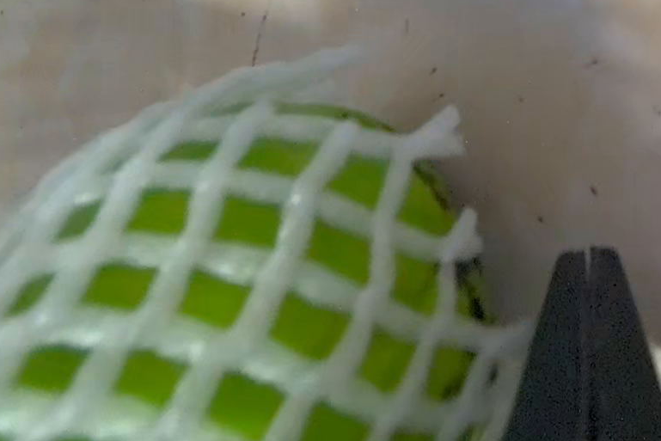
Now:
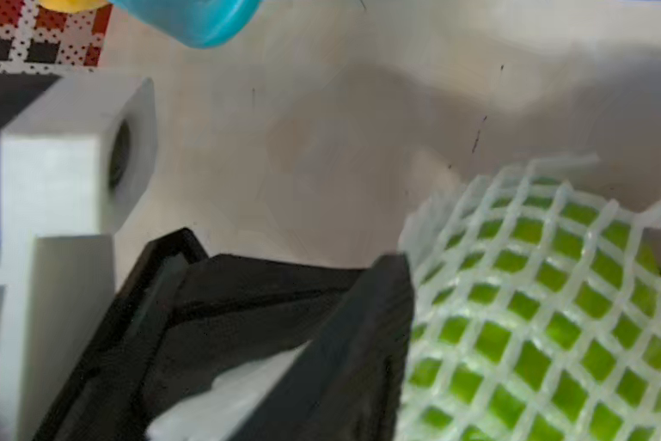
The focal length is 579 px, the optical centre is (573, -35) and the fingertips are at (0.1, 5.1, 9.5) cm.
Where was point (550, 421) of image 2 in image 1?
out of view
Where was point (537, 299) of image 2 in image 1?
[183, 357]
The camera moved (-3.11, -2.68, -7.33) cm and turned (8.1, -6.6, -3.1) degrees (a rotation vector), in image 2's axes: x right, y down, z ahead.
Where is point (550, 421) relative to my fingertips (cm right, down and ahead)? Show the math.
Match in image 1: out of view, so can't triangulate
Depth ≈ 13.1 cm
Right of the camera ≈ -0.5 cm
Down from the camera ≈ 9.7 cm
Offset = (right, down, depth) - fingertips = (-0.5, 9.7, 13.1) - (0.1, 5.1, 9.5) = (-0.6, 4.6, 3.6) cm
Would closing now pinch that exact spot? no
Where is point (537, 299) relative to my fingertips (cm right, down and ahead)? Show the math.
Match in image 1: (183, 357)
Lens distortion: small
Corrected for the turn = (183, 357) rotated by (-8.1, 6.6, 3.1) degrees = (215, 432)
Parallax in x = 215 - 537 = -322 px
Pixels from centre = 215 - 573 = -358 px
Depth = (focal length * move right - pixels from centre * move ahead) / parallax = (579 * (-3.11) - (-358) * (-7.33)) / (-322) = (-1800.69 - 2624.14) / (-322) = -4424.83 / (-322) = 13.7 cm
Right of the camera ≈ -0.9 cm
Down from the camera ≈ 7.4 cm
Offset = (right, down, depth) - fingertips = (-0.9, 7.4, 13.7) - (0.1, 5.1, 9.5) = (-1.0, 2.3, 4.2) cm
Would closing now pinch that exact spot? no
